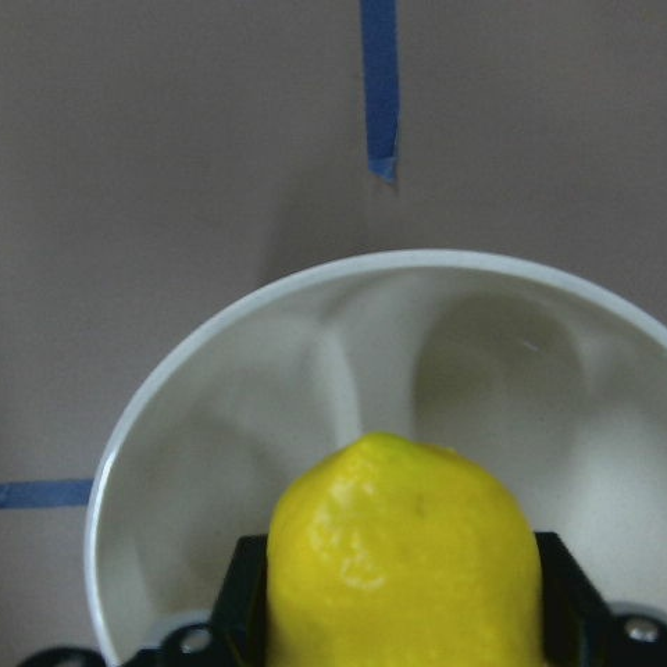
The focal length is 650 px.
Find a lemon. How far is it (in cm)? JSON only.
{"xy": [403, 555], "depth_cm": 12.5}
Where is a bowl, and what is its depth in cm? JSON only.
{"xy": [510, 361], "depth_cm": 20.1}
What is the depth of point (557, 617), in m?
0.131
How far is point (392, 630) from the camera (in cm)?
12.0
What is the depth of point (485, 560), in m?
0.128
